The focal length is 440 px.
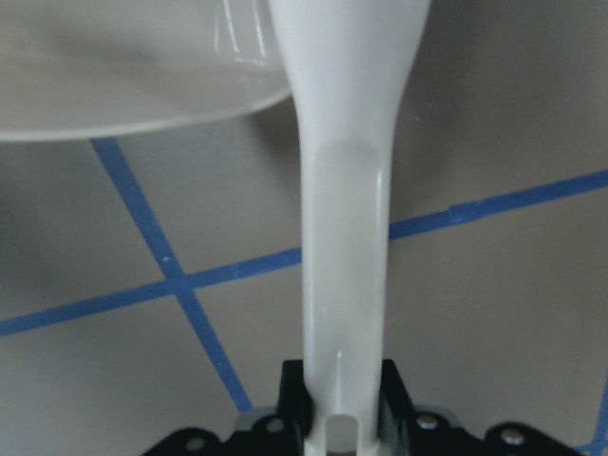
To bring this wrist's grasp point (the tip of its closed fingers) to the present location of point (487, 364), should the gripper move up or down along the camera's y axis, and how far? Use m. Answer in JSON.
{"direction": "down", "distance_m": 0.026}

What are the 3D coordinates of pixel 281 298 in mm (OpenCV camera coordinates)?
(-15, 39, 230)

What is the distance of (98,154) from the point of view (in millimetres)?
180

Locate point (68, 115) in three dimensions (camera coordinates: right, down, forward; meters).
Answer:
(-0.092, -0.042, 0.168)

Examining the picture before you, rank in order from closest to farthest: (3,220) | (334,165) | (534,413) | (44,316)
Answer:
(334,165) → (3,220) → (44,316) → (534,413)

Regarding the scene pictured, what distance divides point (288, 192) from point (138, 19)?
0.288ft

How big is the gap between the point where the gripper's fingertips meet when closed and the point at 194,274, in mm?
96

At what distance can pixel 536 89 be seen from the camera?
180 mm

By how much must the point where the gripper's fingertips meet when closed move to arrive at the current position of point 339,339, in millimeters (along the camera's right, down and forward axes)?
(-2, -25, -26)

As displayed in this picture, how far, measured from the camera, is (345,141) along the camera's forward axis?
12.4cm

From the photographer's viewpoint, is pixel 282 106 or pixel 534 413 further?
pixel 534 413

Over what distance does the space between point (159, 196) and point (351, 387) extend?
116 millimetres

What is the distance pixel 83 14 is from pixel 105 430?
9.64 inches

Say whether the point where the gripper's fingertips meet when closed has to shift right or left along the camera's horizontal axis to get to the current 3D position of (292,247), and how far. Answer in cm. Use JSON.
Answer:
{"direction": "left", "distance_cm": 1.9}

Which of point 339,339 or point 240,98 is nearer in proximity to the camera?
point 339,339

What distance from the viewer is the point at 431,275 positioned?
229 mm

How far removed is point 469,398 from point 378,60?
24.9 cm

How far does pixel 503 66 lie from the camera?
17.4 centimetres

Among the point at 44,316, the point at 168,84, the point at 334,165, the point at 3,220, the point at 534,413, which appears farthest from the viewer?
the point at 534,413

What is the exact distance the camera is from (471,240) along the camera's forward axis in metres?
0.220

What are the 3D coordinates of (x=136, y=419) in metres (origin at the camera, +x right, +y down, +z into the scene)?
(-0.108, 0.122, 0.274)

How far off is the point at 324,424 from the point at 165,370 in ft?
0.477

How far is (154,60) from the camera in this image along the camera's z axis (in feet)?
0.530

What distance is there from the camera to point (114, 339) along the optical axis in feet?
0.775

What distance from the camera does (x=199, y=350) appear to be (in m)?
0.245

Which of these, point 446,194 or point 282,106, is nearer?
point 282,106

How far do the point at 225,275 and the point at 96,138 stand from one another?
85 millimetres
